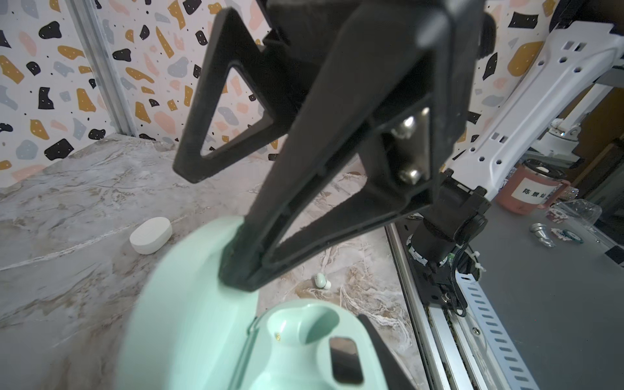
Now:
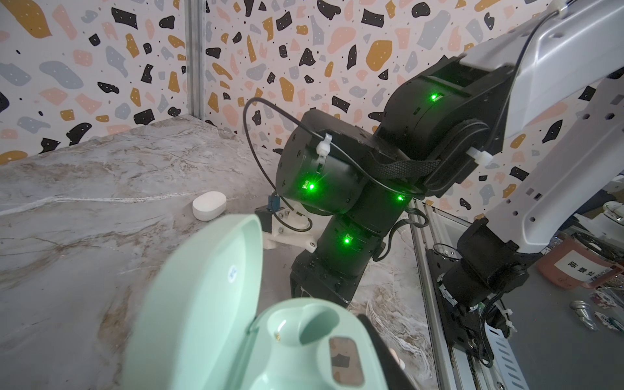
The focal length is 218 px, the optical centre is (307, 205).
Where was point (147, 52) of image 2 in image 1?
[35, 72]
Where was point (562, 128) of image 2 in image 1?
[498, 61]
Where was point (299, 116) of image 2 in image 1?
[240, 106]
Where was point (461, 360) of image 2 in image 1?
[438, 317]
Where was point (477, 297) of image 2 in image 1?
[446, 249]
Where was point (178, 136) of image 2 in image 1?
[106, 163]
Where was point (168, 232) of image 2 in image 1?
[107, 279]
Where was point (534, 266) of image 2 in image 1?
[495, 201]
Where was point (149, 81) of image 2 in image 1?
[51, 106]
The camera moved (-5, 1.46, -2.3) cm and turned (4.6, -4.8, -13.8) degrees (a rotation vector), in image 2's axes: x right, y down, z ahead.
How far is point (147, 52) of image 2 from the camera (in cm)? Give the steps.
Match in image 1: (35, 72)
Lens distortion: small, but non-square pixels can throw off triangulation
Depth ≈ 51.6 cm
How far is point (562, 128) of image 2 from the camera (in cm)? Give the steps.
Match in image 1: (498, 61)
Lens distortion: small, but non-square pixels can throw off triangulation
Depth ≈ 50.8 cm
